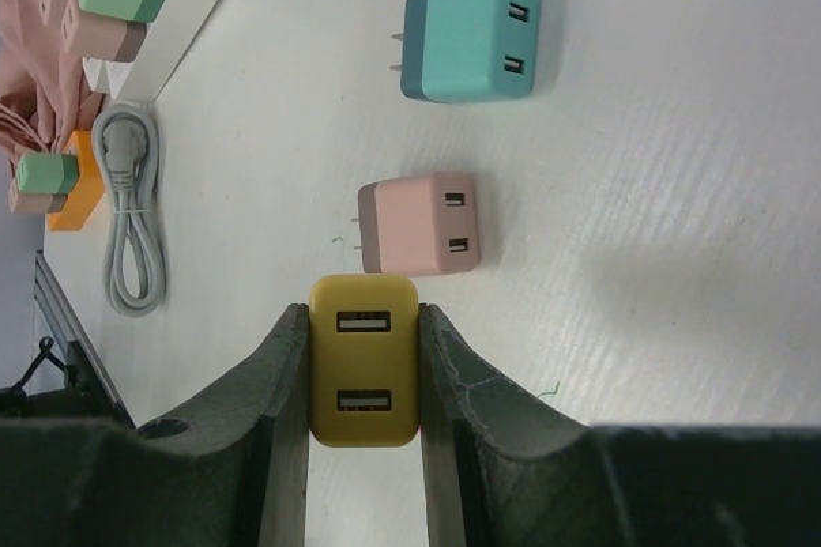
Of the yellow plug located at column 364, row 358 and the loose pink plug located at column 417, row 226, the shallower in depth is the yellow plug.
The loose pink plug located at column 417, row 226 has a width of 0.049 metres.
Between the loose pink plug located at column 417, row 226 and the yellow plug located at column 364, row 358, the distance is 0.103 metres.
